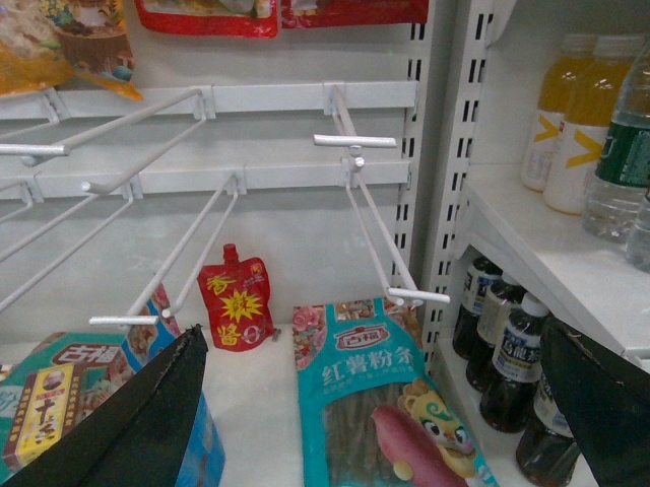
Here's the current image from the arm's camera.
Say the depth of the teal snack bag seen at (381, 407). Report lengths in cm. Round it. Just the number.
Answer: 47
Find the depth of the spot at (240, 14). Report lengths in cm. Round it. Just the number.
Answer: 42
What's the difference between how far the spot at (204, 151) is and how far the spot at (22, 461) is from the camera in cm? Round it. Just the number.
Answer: 13
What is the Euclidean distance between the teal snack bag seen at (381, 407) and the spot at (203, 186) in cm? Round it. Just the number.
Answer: 35
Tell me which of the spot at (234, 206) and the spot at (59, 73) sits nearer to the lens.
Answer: spot at (59, 73)
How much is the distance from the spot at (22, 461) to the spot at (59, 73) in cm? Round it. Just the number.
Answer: 39
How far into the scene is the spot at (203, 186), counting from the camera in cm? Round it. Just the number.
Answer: 52
